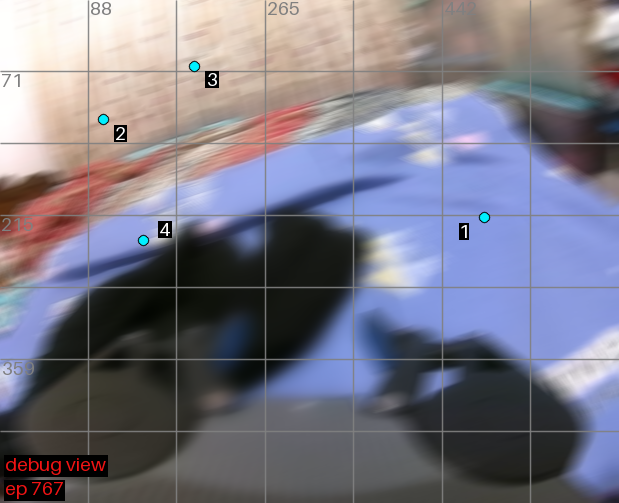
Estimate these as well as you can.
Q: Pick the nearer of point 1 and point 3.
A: point 1
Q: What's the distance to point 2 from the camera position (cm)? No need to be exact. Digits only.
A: 97
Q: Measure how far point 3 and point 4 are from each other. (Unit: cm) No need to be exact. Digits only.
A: 89
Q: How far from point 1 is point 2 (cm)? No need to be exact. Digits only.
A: 143
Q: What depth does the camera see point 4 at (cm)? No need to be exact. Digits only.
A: 51
